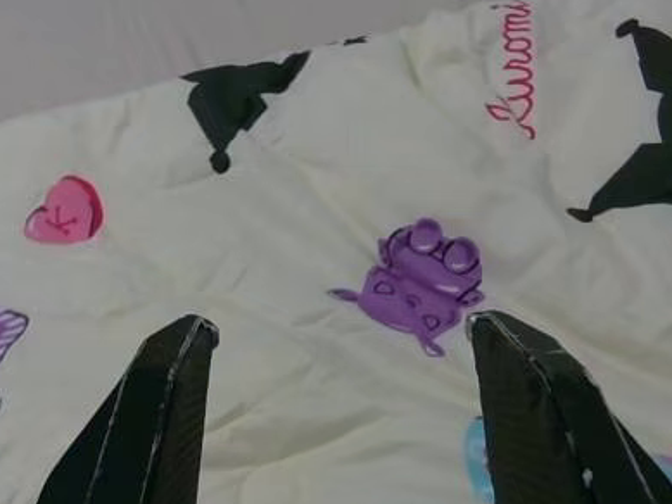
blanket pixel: [306, 163]
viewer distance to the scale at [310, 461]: Scale not found.
